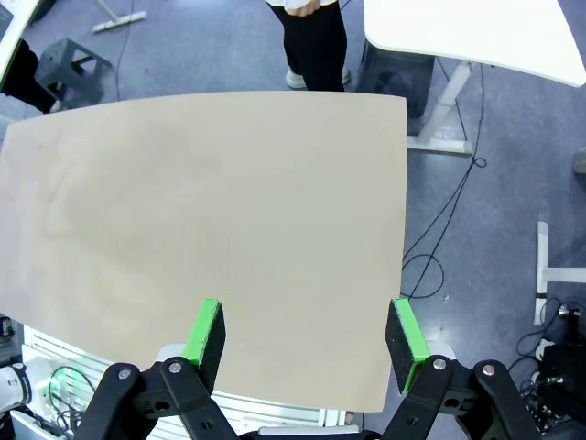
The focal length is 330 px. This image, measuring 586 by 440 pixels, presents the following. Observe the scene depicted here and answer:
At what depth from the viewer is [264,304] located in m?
0.58

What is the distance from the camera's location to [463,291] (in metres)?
1.35

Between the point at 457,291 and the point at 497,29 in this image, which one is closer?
the point at 497,29

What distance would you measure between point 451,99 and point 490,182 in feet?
2.10

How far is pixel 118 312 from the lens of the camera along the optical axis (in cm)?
62.5

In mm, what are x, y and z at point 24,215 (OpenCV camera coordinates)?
(-751, -30, 703)

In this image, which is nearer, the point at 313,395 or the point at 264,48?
the point at 313,395

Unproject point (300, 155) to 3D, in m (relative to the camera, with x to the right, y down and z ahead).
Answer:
(0.011, -0.132, 0.608)

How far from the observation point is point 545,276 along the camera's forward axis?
4.049 ft

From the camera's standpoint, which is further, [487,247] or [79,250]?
[487,247]

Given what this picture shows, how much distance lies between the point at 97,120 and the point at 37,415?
3.318 feet

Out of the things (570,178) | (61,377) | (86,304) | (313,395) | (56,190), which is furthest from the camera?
(570,178)

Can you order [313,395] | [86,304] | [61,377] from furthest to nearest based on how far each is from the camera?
[61,377] → [86,304] → [313,395]

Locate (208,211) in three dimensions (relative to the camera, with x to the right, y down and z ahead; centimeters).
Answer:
(-16.5, -2.9, 62.0)

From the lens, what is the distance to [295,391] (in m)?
0.56

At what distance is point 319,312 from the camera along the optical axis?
568mm

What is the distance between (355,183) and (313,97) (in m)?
0.19

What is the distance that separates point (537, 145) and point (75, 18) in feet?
11.42

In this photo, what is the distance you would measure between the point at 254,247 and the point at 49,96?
2115mm

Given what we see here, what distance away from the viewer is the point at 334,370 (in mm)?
550

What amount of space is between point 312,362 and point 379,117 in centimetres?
47.0

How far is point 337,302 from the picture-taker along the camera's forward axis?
56.5cm

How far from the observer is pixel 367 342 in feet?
1.80
